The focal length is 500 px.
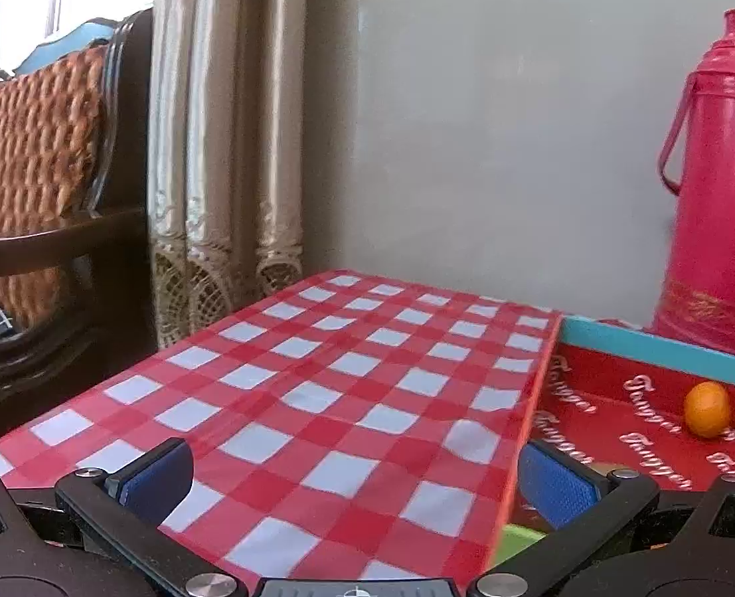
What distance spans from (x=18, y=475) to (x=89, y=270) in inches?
18.84

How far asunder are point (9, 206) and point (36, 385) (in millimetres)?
394

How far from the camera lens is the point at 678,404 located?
1.048ft

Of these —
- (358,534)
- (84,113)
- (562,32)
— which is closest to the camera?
(358,534)

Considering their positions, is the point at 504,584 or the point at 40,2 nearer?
the point at 504,584

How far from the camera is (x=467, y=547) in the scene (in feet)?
0.677

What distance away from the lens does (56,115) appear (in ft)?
2.216

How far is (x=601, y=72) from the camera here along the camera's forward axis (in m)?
0.494

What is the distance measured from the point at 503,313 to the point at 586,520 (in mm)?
468

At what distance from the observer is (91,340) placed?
64.3 cm

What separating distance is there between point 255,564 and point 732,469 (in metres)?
0.304

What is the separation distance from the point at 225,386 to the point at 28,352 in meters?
0.442

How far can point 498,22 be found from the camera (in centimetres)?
52.8

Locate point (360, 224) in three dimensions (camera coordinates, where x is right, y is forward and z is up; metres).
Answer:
(-0.009, 0.674, 0.102)

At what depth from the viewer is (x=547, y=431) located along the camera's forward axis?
30.3cm

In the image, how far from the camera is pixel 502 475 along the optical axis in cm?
25.9

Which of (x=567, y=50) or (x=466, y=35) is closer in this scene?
(x=567, y=50)

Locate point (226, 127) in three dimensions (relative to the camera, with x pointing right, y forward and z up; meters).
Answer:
(-0.173, 0.572, 0.213)

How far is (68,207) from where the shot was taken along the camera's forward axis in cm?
64.4

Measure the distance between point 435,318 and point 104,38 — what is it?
2.323 feet

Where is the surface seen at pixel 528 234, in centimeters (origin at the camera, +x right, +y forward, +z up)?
(19.5, 58.0, 8.0)

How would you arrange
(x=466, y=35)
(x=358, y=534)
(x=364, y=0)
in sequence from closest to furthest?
(x=358, y=534)
(x=466, y=35)
(x=364, y=0)

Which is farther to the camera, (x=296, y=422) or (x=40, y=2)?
(x=40, y=2)
